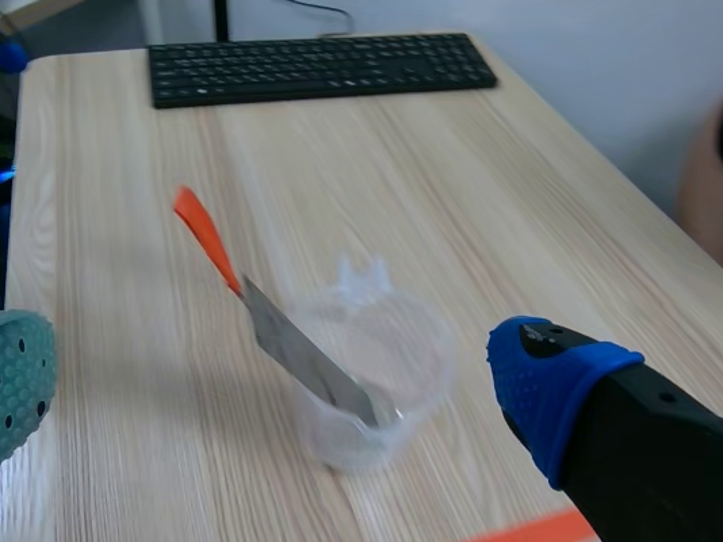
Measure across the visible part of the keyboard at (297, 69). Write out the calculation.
Real size ≈ 40.7 cm
Edges: (150, 77), (483, 61)
Size in the image = √((483 - 150)² + (77 - 61)²) = 333 px
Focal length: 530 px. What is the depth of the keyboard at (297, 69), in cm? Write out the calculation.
Distance = focal length × real size / size in the image = 530 × 40.7 / 333 = 64.8 cm
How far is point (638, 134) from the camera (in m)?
0.75
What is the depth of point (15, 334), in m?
0.10
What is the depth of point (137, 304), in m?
0.40
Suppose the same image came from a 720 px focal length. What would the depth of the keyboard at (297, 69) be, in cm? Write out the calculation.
Distance = focal length × real size / size in the image = 720 × 40.7 / 333 = 88.0 cm
